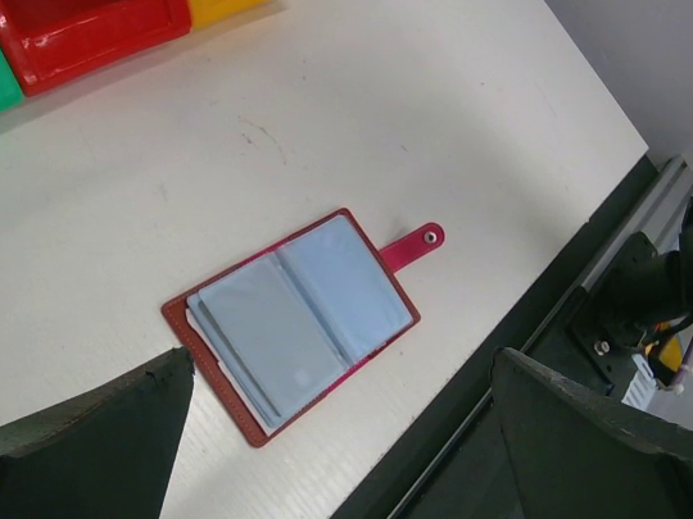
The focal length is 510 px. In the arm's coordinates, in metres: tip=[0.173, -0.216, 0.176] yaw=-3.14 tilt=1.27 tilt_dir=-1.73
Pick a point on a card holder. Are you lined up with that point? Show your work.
Card holder: at (275, 331)
Going straight down, the gripper lands at: (205, 418)
Error right in the image ≈ 0.036 m
Error up in the image ≈ 0.056 m
Image right, in the arm's axes = (cos(yaw), sin(yaw)) = (cos(-3.14), sin(-3.14)) = (-1.000, -0.002)
Image up, in the arm's axes = (-sin(yaw), cos(yaw)) = (0.002, -1.000)
Move = error right · image right + error up · image up = 0.036 · (-1.000, -0.002) + 0.056 · (0.002, -1.000) = (-0.036, -0.056) m
New position = tip + move = (0.173, -0.216) + (-0.036, -0.056) = (0.137, -0.272) m
Distance to move = √((-0.036)² + (-0.056)²) = 0.067 m
Lined up (within 0.02 m)? 0.067 ≥ 0.02, so no
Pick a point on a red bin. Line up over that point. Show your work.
Red bin: at (58, 33)
Going straight down, the gripper lands at: (205, 418)
Error right in the image ≈ -0.110 m
Error up in the image ≈ 0.194 m
Image right, in the arm's axes = (cos(yaw), sin(yaw)) = (cos(-3.14), sin(-3.14)) = (-1.000, -0.002)
Image up, in the arm's axes = (-sin(yaw), cos(yaw)) = (0.002, -1.000)
Move = error right · image right + error up · image up = -0.110 · (-1.000, -0.002) + 0.194 · (0.002, -1.000) = (0.110, -0.194) m
New position = tip + move = (0.173, -0.216) + (0.110, -0.194) = (0.283, -0.410) m
Distance to move = √(0.110² + (-0.194)²) = 0.223 m
Lined up before moving (within 0.02 m)? 0.223 ≥ 0.02, so no
